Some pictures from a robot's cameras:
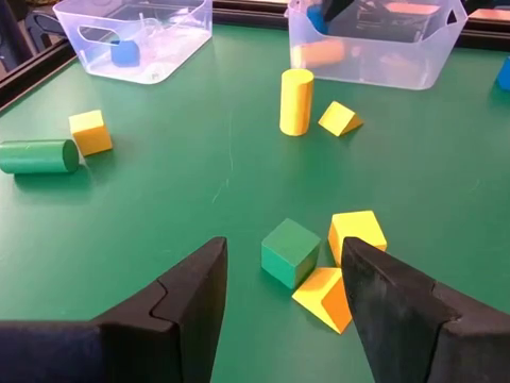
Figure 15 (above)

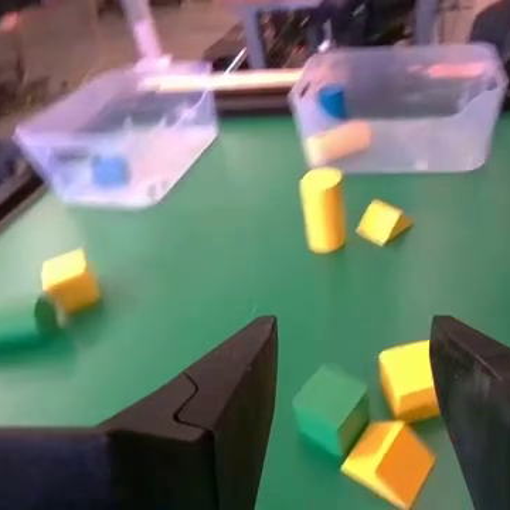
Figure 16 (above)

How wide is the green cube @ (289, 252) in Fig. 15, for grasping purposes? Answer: 39 mm, roughly.
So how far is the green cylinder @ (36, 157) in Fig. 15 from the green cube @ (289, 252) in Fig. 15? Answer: Roughly 249 mm in a straight line.
